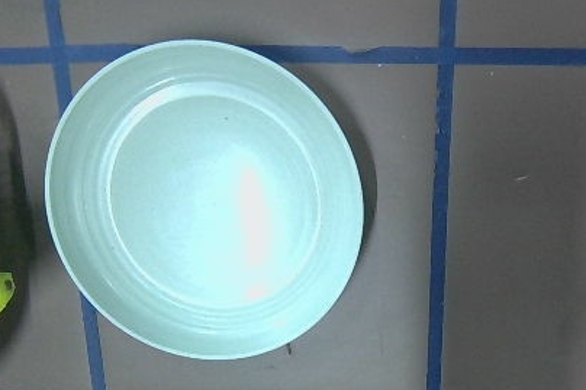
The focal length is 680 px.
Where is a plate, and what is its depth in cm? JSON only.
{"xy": [206, 190], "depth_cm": 43.1}
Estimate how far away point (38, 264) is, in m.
0.455
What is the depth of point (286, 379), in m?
0.475
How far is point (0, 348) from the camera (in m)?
0.475
